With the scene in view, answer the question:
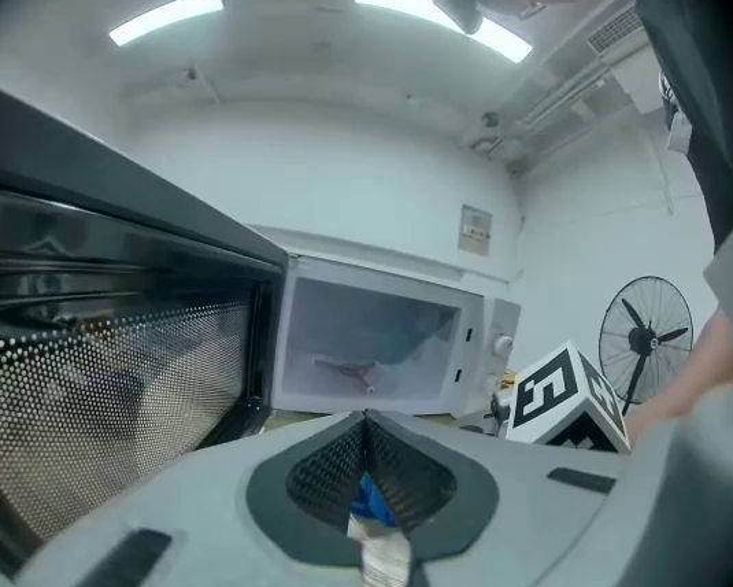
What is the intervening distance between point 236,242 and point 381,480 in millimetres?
167

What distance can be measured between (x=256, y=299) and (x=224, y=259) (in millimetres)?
102

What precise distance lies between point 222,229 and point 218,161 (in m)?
2.730

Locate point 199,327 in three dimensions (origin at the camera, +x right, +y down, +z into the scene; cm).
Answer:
(-11.6, 2.2, 11.8)

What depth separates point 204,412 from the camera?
126 mm

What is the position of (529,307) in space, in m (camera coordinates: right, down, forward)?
(1.880, 0.138, 2.058)

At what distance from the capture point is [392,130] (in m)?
2.076

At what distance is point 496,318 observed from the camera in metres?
0.331

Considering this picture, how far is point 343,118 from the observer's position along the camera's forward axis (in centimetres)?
198.4

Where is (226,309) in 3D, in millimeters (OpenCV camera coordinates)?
(-117, 12, 152)

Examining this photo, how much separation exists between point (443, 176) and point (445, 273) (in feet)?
3.735

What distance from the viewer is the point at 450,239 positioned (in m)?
2.253

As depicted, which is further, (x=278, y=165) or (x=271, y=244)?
(x=278, y=165)

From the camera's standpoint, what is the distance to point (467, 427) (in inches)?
7.13

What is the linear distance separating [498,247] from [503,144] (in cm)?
127.6

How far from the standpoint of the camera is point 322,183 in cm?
200.7

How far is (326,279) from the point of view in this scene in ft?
0.933

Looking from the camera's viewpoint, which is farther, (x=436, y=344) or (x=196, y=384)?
(x=436, y=344)

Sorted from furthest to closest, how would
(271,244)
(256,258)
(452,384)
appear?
(452,384) → (271,244) → (256,258)

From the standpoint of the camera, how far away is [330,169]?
2.007 m

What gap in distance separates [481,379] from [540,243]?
257.8 centimetres

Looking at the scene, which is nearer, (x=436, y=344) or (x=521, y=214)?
(x=436, y=344)

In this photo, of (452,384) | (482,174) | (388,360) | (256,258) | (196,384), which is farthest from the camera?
(482,174)
